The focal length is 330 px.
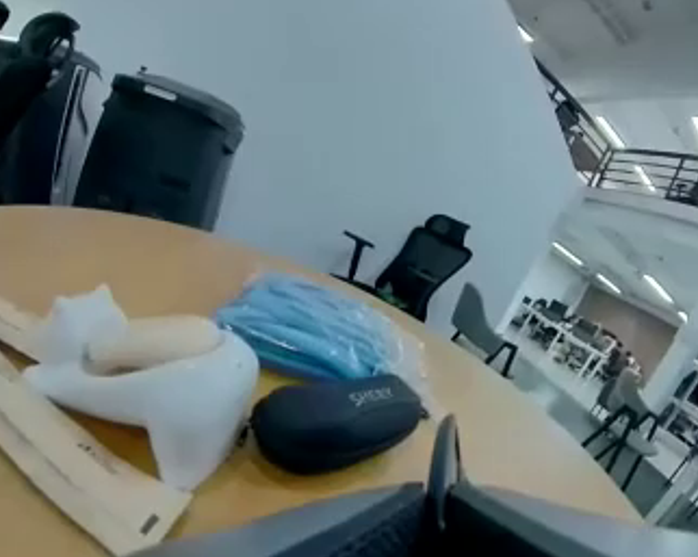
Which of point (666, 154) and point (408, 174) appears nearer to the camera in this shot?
point (408, 174)

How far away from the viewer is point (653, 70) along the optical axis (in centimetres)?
338.3

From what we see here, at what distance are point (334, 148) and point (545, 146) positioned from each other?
5.335ft

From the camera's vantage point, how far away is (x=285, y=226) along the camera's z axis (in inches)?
81.08

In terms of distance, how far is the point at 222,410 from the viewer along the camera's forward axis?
0.560 feet

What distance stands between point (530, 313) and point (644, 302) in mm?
2891

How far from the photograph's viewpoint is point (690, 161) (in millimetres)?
2763

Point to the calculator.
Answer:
(443,462)

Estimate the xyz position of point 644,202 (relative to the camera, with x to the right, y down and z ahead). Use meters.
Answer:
(3.496, -1.081, 2.941)

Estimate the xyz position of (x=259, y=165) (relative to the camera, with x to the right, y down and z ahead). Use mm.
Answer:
(-530, -650, 1929)

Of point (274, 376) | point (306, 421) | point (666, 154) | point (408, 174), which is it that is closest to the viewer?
point (306, 421)

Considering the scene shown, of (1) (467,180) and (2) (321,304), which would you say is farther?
(1) (467,180)

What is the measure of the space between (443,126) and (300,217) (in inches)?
43.16

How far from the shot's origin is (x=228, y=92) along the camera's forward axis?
177.2 centimetres

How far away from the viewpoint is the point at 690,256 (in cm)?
289.4

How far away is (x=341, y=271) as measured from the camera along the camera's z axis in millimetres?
2213

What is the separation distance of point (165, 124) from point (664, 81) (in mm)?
6267

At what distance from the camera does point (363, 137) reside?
1987 millimetres
